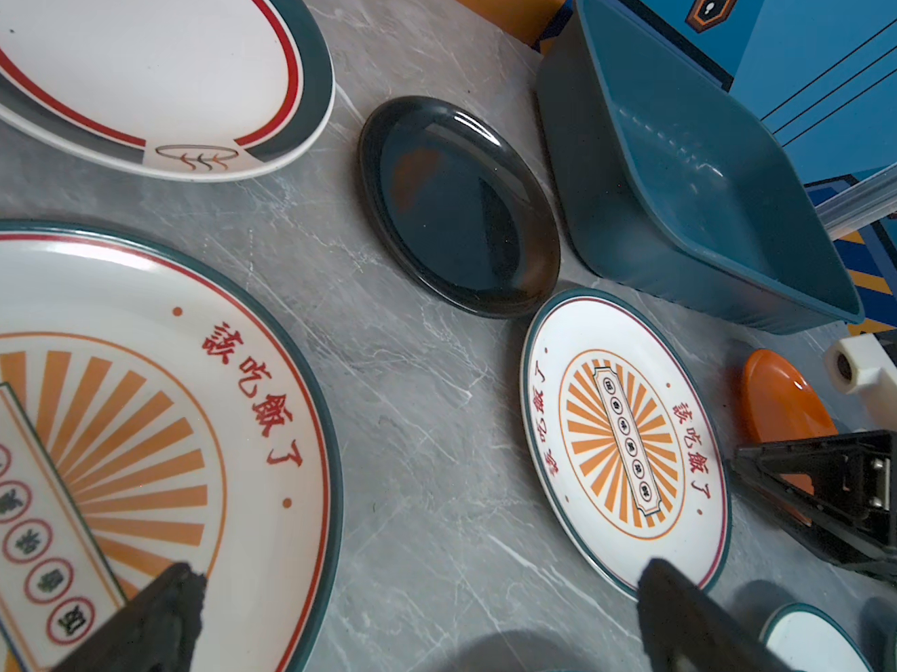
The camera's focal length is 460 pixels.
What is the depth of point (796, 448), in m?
0.295
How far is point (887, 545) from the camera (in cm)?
24.8
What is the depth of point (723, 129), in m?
0.519
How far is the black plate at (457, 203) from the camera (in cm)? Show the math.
Physical span: about 14.9 cm
Opposite edges: (369, 118), (547, 296)
Span in pixels = sqrt((547 - 369)^2 + (296 - 118)^2) = 252 px
Distance = focal length * physical span / span in pixels = 460 * 14.9 / 252 = 27.2 cm
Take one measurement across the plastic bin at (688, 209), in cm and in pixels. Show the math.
Physical span: about 32.2 cm
Opposite edges: (537, 84), (833, 320)
Span in pixels = sqrt((833 - 537)^2 + (320 - 84)^2) = 379 px
